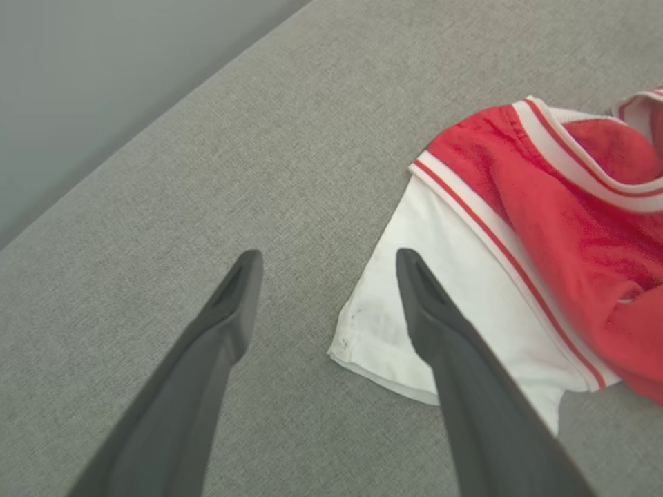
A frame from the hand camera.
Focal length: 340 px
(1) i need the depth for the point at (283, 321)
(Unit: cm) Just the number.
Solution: 20.1
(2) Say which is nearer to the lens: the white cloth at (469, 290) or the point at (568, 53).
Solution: white cloth at (469, 290)
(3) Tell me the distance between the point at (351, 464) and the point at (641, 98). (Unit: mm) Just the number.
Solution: 269
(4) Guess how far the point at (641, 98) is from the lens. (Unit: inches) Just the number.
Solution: 7.8
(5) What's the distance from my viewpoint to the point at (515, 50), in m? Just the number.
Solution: 0.240
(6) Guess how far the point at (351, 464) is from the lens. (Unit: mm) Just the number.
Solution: 184
